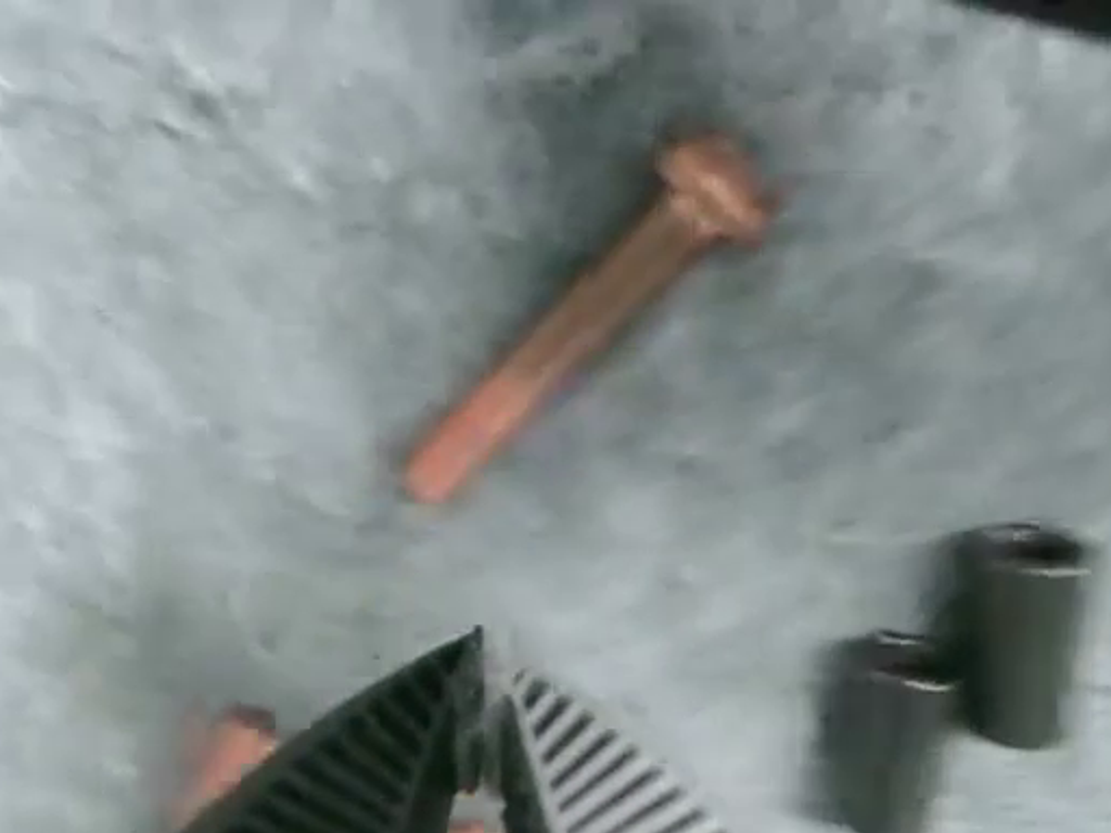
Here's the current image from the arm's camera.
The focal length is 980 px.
Horizontally in the photo, is the path from the copper bolt at <710, 200> to the dark metal sleeve at <1023, 573> to the right or to the left?
a. right
b. left
Answer: a
For reaching the dark metal sleeve at <1023, 573>, does the copper bolt at <710, 200> go up or down in the picture?
a. down
b. up
Answer: a
